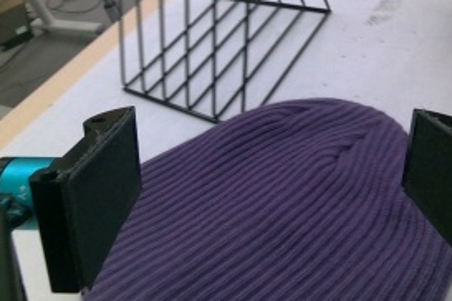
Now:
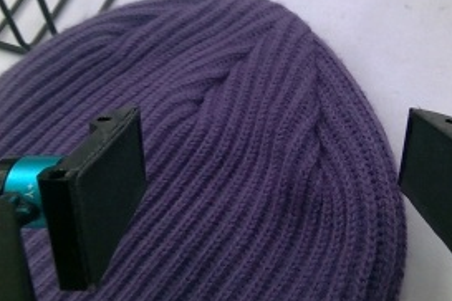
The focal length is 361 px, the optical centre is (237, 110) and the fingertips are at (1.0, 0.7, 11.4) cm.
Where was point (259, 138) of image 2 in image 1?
[372, 180]
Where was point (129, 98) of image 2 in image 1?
[292, 151]
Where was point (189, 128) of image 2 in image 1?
[330, 170]
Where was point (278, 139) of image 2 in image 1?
[384, 181]
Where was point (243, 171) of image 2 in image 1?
[361, 197]
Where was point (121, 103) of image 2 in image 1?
[286, 153]
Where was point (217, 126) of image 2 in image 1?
[347, 172]
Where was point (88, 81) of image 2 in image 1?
[266, 139]
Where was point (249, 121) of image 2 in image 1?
[366, 171]
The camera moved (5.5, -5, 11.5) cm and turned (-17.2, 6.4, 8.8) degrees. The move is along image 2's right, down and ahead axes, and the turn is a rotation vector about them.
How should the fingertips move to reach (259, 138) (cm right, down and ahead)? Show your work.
Match in image 1: (372, 180)
Lens distortion: small
With the camera's turn undone = (372, 180) rotated by (17.2, -6.4, -8.8) degrees = (328, 53)
Shift in y = 53 - 138 = -85 px
Pixels from centre = 53 - 110 = -57 px
Depth = (focal length * move down - pixels from centre * move ahead) / shift = (361 * (-5) - (-57) * 11.5) / (-85) = (-1805 - (-655.5)) / (-85) = -1149.5 / (-85) = 13.5 cm
Right of the camera = (x - centre x) * depth / focal length = (259 - 237) * 13.5 / 361 = 0.8 cm
Down from the camera = (y - centre y) * depth / focal length = (138 - 110) * 13.5 / 361 = 1.0 cm
Offset = (right, down, depth) - fingertips = (0.8, 1.0, 13.5) - (1.0, 0.7, 11.4) = (-0.2, 0.3, 2.1) cm
Would the fingertips close on that exact spot? no
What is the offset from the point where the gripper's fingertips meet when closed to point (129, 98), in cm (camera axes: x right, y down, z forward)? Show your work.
Match in image 1: (292, 151)
Lens distortion: small
With the camera's turn undone = (292, 151) rotated by (17.2, -6.4, -8.8) degrees = (249, 36)
Shift in x = 249 - 129 = 120 px
Pixels from centre = 249 - 237 = 12 px
Depth = (focal length * move right - pixels from centre * move ahead) / shift = (361 * 5.5 - 12 * 11.5) / 120 = (1985.5 - 138) / 120 = 1847.5 / 120 = 15.4 cm
Right of the camera = (x - centre x) * depth / focal length = (129 - 237) * 15.4 / 361 = -4.6 cm
Down from the camera = (y - centre y) * depth / focal length = (98 - 110) * 15.4 / 361 = -0.5 cm
Offset = (right, down, depth) - fingertips = (-4.6, -0.5, 15.4) - (1.0, 0.7, 11.4) = (-5.6, -1.2, 4.0) cm
Would the fingertips close on that exact spot? no
